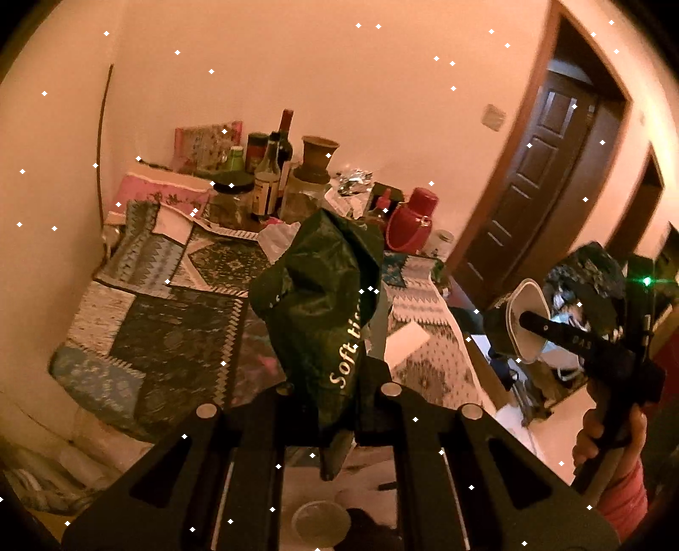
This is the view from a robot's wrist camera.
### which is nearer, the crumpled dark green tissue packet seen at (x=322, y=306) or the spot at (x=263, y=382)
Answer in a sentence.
Measured from the camera, the closer of the crumpled dark green tissue packet seen at (x=322, y=306) and the spot at (x=263, y=382) is the crumpled dark green tissue packet seen at (x=322, y=306).

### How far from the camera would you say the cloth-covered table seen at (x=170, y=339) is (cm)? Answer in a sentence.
The camera is separated from the cloth-covered table seen at (x=170, y=339) by 32.5 cm.

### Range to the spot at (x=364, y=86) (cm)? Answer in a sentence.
The spot at (x=364, y=86) lies at roughly 62.7 cm from the camera.

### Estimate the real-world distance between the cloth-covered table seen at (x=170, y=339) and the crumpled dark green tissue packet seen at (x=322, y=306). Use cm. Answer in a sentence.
The distance from the cloth-covered table seen at (x=170, y=339) to the crumpled dark green tissue packet seen at (x=322, y=306) is 36.3 cm.

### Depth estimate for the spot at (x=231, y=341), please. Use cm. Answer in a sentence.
The range from the camera to the spot at (x=231, y=341) is 36.3 cm.

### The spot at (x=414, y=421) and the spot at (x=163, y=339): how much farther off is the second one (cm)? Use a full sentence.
The depth of the spot at (x=163, y=339) minus the depth of the spot at (x=414, y=421) comes out to 25.7 cm.

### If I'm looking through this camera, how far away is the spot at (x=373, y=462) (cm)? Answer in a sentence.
Measured from the camera, the spot at (x=373, y=462) is 28.2 cm away.

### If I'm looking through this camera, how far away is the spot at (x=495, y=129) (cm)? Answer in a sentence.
The distance between the lens and the spot at (x=495, y=129) is 71.4 cm.

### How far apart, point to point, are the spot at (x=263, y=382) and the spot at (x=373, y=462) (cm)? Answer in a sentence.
The segment joining the spot at (x=263, y=382) and the spot at (x=373, y=462) has a length of 19.0 cm.

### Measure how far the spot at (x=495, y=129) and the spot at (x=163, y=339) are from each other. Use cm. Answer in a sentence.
Going straight from the spot at (x=495, y=129) to the spot at (x=163, y=339) covers 111.3 cm.

